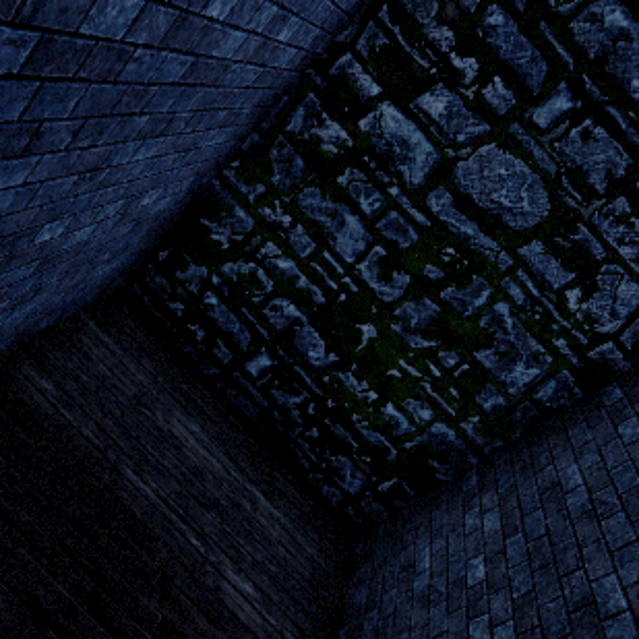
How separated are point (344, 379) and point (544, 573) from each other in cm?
284

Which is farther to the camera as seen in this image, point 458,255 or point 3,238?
point 458,255

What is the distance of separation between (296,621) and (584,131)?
4851 mm

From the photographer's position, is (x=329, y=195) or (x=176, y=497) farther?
(x=329, y=195)

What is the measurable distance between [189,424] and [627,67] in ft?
15.6

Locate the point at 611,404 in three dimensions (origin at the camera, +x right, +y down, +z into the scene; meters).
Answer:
(2.50, 0.81, 6.43)

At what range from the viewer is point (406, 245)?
671cm

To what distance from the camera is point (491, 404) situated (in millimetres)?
7028

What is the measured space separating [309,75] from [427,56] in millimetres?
1005

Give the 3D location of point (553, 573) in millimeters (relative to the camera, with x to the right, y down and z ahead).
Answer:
(1622, 1847, 4949)

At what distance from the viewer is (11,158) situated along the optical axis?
255cm

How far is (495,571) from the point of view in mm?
5413

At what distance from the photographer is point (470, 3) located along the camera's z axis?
6.10 metres

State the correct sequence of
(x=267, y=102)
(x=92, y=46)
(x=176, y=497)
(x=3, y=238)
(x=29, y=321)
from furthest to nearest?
1. (x=267, y=102)
2. (x=176, y=497)
3. (x=29, y=321)
4. (x=3, y=238)
5. (x=92, y=46)

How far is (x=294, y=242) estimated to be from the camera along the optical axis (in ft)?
22.5

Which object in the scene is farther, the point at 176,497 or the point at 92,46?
the point at 176,497

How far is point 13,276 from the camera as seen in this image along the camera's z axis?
3.73 metres

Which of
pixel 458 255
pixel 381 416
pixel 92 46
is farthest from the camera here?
pixel 381 416

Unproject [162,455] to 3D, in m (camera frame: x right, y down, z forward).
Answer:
(-1.47, 1.28, 5.88)

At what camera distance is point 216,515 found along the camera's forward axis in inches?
232

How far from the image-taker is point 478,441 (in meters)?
7.16

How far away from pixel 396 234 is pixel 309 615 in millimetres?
3685

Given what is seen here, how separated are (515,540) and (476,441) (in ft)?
5.43
